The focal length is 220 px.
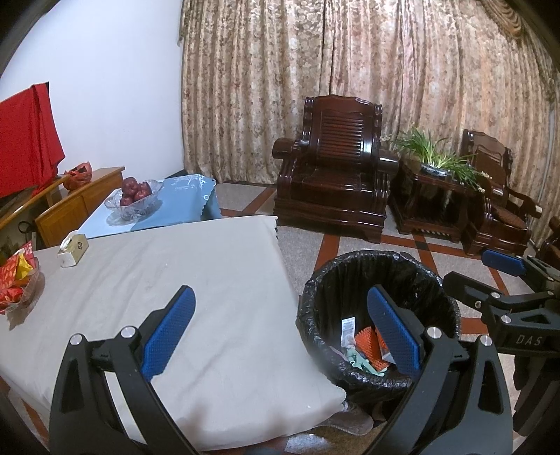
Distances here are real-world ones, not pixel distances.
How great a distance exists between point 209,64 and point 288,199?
1.908 meters

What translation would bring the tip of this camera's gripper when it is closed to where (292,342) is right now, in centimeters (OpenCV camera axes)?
(1.9, 15.4, 19.8)

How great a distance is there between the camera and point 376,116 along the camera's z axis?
152.7cm

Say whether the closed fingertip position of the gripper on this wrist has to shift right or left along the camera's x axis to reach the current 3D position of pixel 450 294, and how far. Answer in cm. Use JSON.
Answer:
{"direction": "right", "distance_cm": 12.4}

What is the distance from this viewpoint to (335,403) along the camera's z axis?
234 mm

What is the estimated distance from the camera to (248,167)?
2353 mm

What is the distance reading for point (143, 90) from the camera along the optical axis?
1.514 metres

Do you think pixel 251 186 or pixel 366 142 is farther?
pixel 251 186

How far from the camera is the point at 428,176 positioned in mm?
1283

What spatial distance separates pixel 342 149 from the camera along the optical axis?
1.741 meters

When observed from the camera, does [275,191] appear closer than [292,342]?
No

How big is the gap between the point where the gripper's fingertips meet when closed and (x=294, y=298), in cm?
30.5

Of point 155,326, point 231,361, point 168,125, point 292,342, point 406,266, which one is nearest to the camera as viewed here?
point 155,326

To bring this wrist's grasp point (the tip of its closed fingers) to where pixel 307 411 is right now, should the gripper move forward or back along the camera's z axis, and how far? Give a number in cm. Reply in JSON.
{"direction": "forward", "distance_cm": 9.1}

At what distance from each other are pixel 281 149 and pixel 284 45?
132.7 cm

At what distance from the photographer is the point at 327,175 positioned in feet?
5.178

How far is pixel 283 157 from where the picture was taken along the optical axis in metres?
1.389

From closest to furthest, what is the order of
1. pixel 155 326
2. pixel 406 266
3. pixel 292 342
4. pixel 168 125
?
pixel 155 326 < pixel 292 342 < pixel 406 266 < pixel 168 125

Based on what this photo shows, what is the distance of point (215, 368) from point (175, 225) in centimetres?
49.9

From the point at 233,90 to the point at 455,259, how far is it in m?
2.608

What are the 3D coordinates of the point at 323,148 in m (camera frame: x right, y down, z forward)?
(0.365, -0.713, 1.782)

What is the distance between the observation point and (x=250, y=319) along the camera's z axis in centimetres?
36.8

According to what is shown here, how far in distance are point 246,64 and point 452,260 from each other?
8.597 feet

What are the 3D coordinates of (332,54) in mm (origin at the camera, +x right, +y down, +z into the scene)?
(471, -1622, 1458)

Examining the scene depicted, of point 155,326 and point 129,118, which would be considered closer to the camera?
point 155,326

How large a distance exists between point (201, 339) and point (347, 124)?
6.221 feet

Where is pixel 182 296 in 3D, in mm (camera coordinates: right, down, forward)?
(-48, 33, 94)
